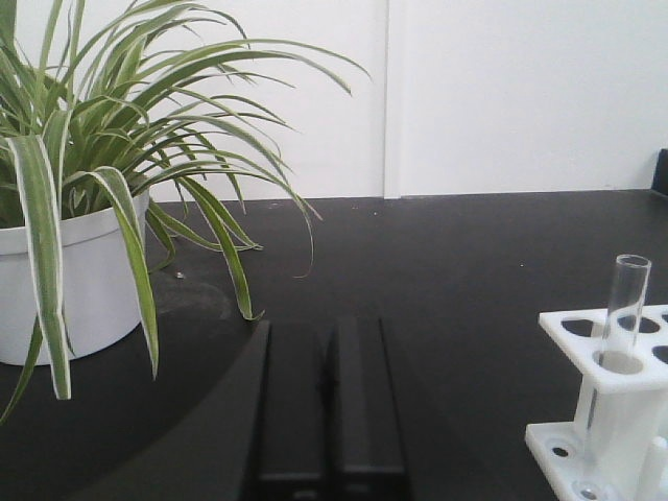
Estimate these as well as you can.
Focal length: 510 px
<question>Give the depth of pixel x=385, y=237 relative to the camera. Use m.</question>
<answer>0.680 meters</answer>
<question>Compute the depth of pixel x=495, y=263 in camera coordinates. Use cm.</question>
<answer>60.1 centimeters</answer>
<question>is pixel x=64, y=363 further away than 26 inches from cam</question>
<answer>no</answer>
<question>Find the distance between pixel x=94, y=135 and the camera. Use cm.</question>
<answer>38.6 centimeters</answer>
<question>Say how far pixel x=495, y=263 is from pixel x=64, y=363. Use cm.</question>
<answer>46.9 centimeters</answer>
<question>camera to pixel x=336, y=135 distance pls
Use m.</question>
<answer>0.814 meters</answer>
